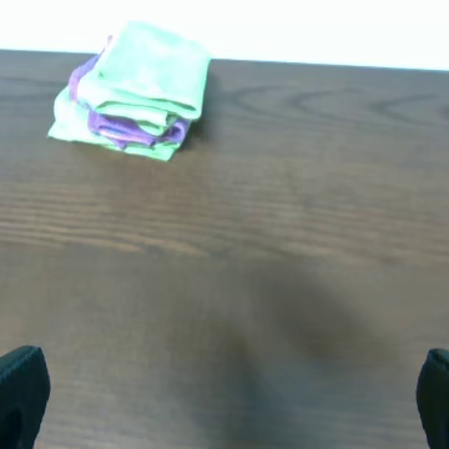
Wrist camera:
The forward offset of the purple cloth @ x=117, y=129 from the gripper's fingertips along the gripper's pointing direction is 36.5 centimeters.
Measured sideways from the fingers, the position of the purple cloth @ x=117, y=129 is 11.9 centimeters to the left.
